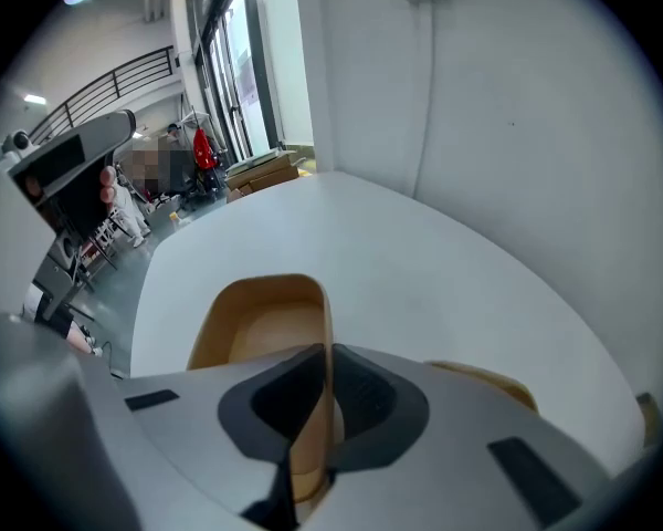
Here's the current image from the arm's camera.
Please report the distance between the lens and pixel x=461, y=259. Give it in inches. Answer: 9.0 in
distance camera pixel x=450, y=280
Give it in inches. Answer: 8.2 in
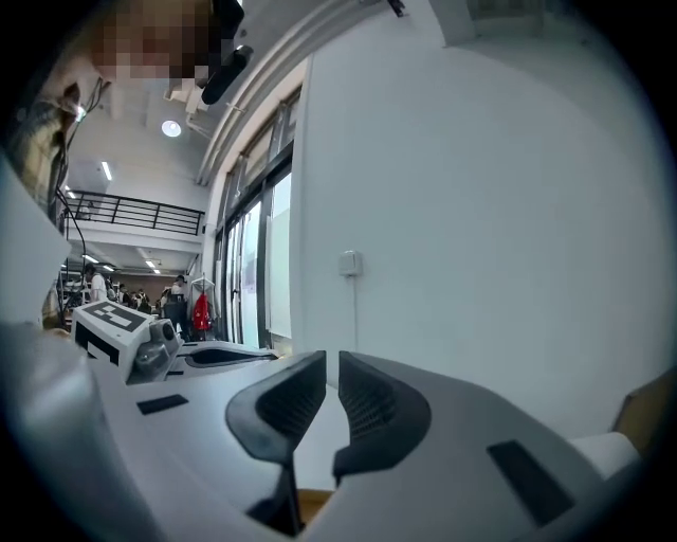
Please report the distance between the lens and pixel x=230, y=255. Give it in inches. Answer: 97.4 in
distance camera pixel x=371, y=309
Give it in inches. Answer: 21.8 in
